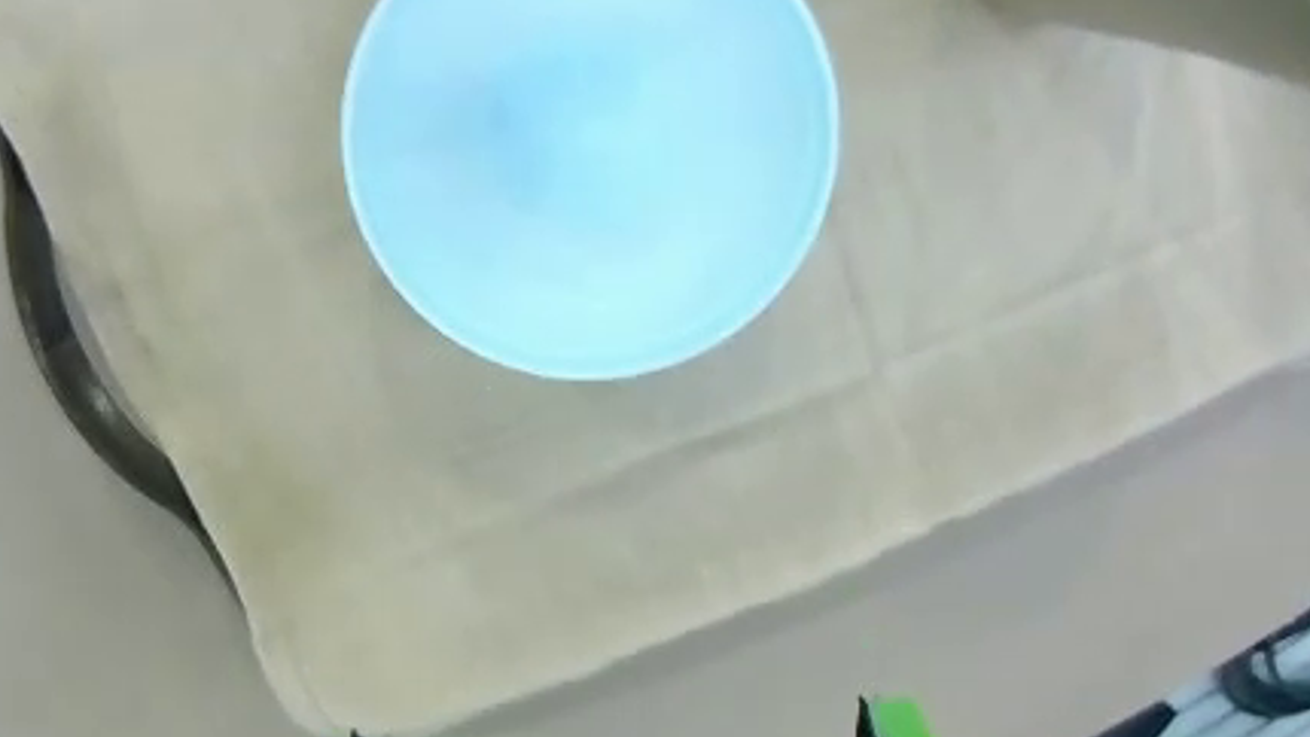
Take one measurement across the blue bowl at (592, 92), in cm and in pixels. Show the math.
Physical size ≈ 11.4 cm
Opposite edges: (342, 132), (836, 132)
Size in pixels = 836 − 342 = 494 px
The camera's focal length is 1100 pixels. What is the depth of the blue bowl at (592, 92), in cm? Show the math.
Distance = focal length × physical size ÷ size in pixels = 1100 × 11.4 ÷ 494 = 25.4 cm
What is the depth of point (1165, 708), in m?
0.576
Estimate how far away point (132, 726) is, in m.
0.347
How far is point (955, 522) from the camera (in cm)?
35.8
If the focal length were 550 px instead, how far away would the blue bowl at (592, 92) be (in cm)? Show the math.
Distance = focal length × physical size ÷ size in pixels = 550 × 11.4 ÷ 494 = 12.7 cm
